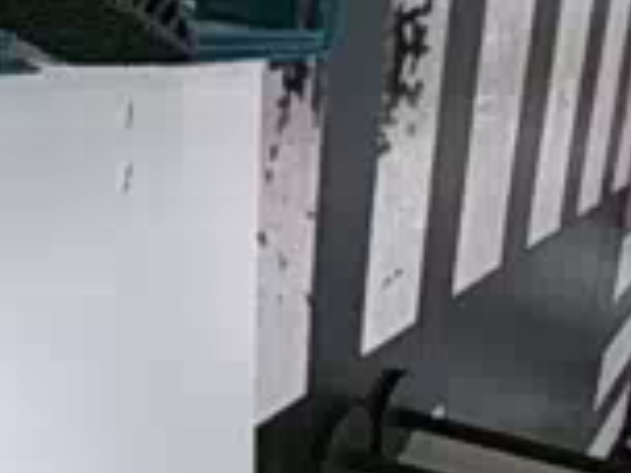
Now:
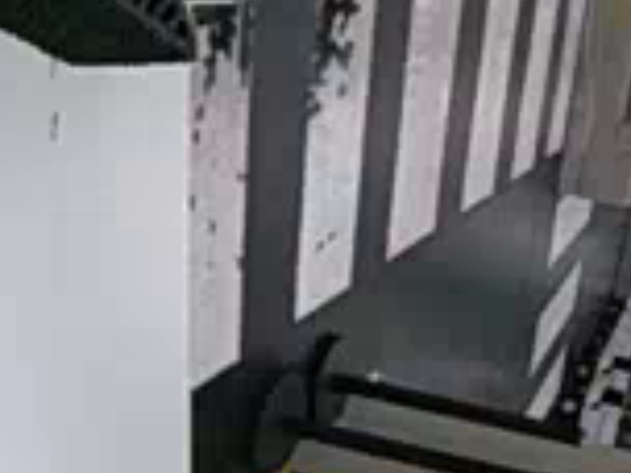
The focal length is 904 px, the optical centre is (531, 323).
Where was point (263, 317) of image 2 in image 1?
[330, 351]
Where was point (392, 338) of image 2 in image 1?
[457, 372]
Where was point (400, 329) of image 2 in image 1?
[466, 364]
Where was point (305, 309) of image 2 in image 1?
[371, 342]
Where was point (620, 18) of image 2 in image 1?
out of view
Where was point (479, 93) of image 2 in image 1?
[546, 129]
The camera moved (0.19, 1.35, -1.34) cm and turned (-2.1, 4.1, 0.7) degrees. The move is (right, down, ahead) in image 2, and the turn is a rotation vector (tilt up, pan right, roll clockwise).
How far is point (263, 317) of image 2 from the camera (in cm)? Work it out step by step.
Same point in image 1: (330, 351)
Lens distortion: small
With the camera's turn undone = (330, 351) rotated by (2.1, -4.1, -0.7) degrees = (261, 321)
Shift in y = 321 - 317 = 4 px, too small to triangulate
Depth ~ 254.1 cm
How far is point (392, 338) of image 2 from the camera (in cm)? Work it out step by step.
Same point in image 1: (457, 372)
Lens distortion: small
With the camera's turn undone = (457, 372) rotated by (2.1, -4.1, -0.7) degrees = (392, 340)
Shift in y = 340 - 338 = 2 px, too small to triangulate
Depth ~ 370.7 cm
